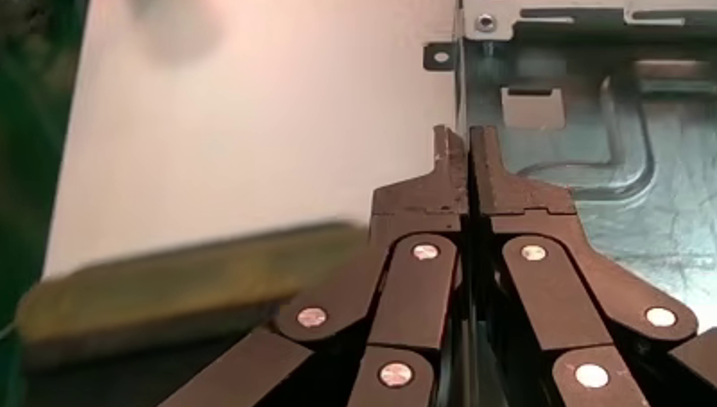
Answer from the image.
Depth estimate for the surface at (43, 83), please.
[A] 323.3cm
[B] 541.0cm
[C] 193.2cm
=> [C]
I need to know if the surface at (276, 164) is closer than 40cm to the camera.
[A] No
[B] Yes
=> [A]
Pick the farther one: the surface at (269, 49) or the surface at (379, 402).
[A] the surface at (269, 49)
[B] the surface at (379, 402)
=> [A]
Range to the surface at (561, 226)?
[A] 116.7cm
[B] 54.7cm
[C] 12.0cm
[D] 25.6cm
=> [C]
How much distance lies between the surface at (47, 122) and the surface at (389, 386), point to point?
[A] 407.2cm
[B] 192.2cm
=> [B]
